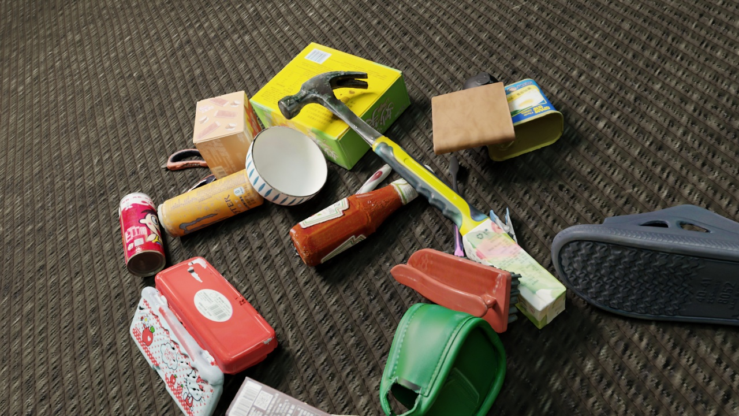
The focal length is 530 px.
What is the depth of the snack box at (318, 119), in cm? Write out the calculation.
Edge pixels: (280, 70), (389, 128)
Physical size across the line of sight ≈ 19.5 cm
Apparent size = √((389 - 280)² + (128 - 70)²) = 123 px
Distance from the camera = focal length · physical size / apparent size = 530 · 19.5 / 123 = 84.0 cm
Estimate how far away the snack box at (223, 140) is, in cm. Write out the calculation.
Edge pixels: (225, 93), (225, 176)
Physical size across the line of sight ≈ 12.7 cm
Apparent size = 176 - 93 = 83 px
Distance from the camera = focal length · physical size / apparent size = 530 · 12.7 / 83 = 81.1 cm
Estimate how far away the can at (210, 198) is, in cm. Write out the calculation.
Edge pixels: (160, 223), (253, 186)
Physical size across the line of sight ≈ 14.8 cm
Apparent size = √((253 - 160)² + (223 - 186)²) = 100 px
Distance from the camera = focal length · physical size / apparent size = 530 · 14.8 / 100 = 78.4 cm
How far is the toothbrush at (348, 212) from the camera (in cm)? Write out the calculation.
Edge pixels: (297, 253), (404, 181)
Physical size across the line of sight ≈ 17.9 cm
Apparent size = √((404 - 297)² + (253 - 181)²) = 129 px
Distance from the camera = focal length · physical size / apparent size = 530 · 17.9 / 129 = 73.5 cm
